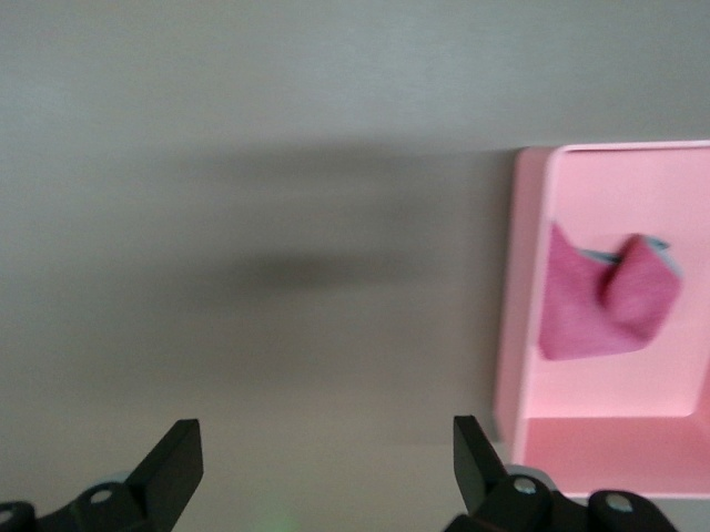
Compute the depth of the point at (291, 340) in camera coordinates. Report lengths in cm. Leave out the unit.
46.2
The point at (563, 122) is how far from the camera, in cm? Leave out the unit.
38.0
Need to know the nearer one: the point at (503, 110) or the point at (129, 392).
point at (503, 110)
